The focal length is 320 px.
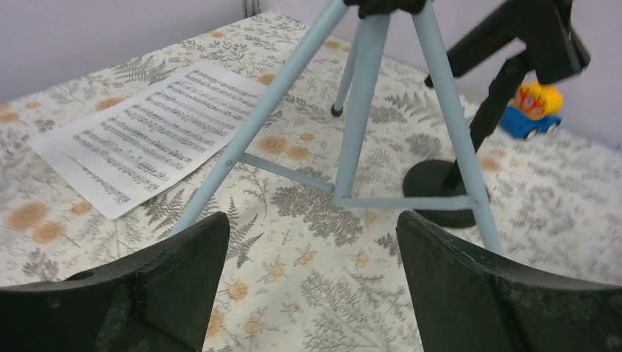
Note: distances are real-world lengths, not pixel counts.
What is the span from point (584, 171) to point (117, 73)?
2.584 ft

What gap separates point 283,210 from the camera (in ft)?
1.27

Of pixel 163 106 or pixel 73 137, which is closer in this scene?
pixel 73 137

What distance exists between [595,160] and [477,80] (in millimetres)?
227

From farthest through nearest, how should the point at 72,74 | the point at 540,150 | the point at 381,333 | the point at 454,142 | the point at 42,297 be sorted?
the point at 72,74 > the point at 540,150 > the point at 381,333 > the point at 454,142 > the point at 42,297

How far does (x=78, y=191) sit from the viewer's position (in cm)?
38.4

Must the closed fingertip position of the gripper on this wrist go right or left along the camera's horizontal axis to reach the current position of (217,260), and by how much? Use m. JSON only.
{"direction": "left", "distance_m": 0.039}

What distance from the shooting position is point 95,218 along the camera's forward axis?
1.193ft

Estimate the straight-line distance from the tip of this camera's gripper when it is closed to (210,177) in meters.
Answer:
0.14

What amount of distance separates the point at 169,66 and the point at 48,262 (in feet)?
1.34

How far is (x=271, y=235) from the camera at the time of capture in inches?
14.24

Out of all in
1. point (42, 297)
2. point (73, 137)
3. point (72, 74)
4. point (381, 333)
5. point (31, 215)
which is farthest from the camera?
point (72, 74)

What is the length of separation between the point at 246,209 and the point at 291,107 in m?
0.22

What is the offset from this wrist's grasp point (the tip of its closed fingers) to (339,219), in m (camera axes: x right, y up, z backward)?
(0.031, -0.030, -0.233)

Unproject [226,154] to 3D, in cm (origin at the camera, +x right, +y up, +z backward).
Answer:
(-7.0, 2.0, -25.2)

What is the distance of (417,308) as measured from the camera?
12.0 cm

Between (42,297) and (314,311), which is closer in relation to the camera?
(42,297)

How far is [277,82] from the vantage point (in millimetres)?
226

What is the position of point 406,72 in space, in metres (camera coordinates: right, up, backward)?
(0.186, 0.214, -0.634)

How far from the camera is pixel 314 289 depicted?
322 millimetres

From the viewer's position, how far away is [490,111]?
1.028 feet

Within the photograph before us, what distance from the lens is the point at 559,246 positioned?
37.4 cm

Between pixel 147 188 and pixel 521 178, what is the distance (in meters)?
0.51

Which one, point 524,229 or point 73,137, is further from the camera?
point 73,137

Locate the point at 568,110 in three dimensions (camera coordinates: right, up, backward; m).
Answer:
(0.422, 0.115, -0.521)

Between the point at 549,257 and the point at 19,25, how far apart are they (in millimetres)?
824

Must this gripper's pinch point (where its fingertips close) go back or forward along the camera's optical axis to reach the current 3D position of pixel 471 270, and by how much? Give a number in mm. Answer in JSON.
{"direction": "back", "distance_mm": 70}
